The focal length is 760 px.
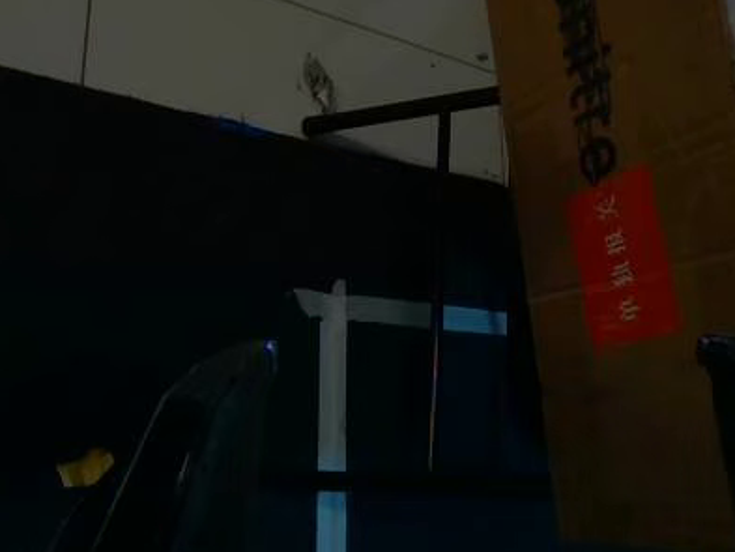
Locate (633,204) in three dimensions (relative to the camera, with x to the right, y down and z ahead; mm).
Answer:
(156, -41, 431)

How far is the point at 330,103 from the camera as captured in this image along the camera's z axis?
0.951 m

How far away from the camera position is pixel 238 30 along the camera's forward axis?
0.908 meters

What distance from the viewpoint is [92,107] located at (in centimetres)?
80.8

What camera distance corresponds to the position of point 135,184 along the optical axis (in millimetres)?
812

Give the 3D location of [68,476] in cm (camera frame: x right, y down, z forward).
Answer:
(-27.2, 18.3, 71.3)

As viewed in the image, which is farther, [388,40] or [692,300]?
[388,40]

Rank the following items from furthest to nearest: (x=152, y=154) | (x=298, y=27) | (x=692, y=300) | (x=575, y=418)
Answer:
1. (x=298, y=27)
2. (x=152, y=154)
3. (x=575, y=418)
4. (x=692, y=300)

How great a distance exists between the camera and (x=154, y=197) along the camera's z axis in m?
0.818

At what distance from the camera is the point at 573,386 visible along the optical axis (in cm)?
47.8

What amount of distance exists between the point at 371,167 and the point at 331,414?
315mm

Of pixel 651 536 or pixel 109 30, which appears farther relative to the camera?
pixel 109 30

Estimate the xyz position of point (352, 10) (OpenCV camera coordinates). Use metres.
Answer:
(-0.020, -0.352, 0.992)

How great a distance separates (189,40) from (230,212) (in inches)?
8.21

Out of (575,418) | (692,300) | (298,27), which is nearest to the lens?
(692,300)

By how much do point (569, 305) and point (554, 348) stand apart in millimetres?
32

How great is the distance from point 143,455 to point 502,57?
1.640 ft

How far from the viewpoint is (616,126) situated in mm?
440

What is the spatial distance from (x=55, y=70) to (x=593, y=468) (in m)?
0.665

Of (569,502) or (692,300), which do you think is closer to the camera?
(692,300)

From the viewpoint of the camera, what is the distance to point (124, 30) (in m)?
0.846

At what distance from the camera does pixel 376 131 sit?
0.987 metres

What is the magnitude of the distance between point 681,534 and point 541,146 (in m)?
0.254
